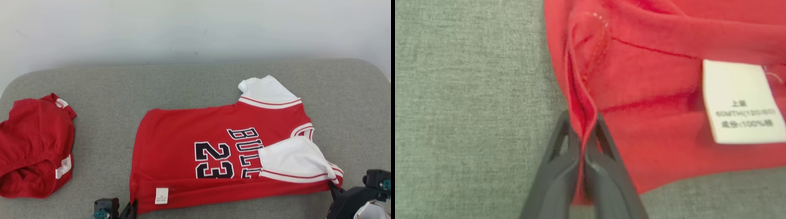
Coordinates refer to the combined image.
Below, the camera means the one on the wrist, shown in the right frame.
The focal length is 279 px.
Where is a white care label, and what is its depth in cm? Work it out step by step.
Position in the image: (743, 100)
Opposite edges: (704, 101), (775, 101)
Span in pixels = 775 - 704 = 71 px
Actual span ≈ 2.8 cm
Distance from the camera = focal length · actual span / span in pixels = 279 · 2.8 / 71 = 11.0 cm
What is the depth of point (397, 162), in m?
0.10
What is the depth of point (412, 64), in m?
0.11
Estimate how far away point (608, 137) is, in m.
0.09
